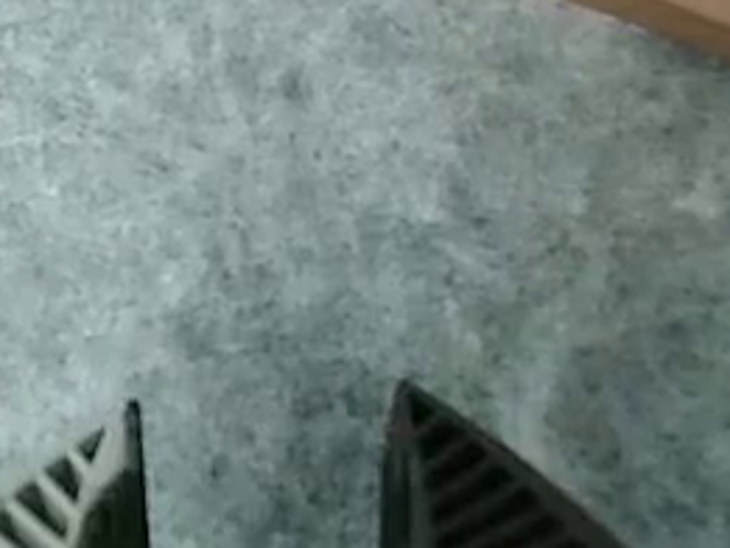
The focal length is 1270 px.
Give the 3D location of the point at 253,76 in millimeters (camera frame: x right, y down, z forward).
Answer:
(-13, -24, 150)

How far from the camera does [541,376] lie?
0.15 metres

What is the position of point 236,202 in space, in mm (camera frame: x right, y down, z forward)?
(-15, -8, 149)

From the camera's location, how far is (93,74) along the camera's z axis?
0.15 m

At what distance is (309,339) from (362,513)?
0.02m

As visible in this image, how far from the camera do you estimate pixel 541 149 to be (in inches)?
5.77

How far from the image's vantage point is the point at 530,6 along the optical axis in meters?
0.15

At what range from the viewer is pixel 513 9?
0.484 ft

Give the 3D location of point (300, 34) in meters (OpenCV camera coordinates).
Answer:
(-0.007, -0.028, 0.147)

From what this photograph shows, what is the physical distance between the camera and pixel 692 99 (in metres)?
0.15

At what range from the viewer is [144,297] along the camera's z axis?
148 millimetres

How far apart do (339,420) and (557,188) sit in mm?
37

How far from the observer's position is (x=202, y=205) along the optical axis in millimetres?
149

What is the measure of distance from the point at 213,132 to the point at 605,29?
47mm

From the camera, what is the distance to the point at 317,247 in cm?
14.9

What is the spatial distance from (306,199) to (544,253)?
28 millimetres

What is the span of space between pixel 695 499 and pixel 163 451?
0.06m

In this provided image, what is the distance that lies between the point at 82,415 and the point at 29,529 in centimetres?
4.3
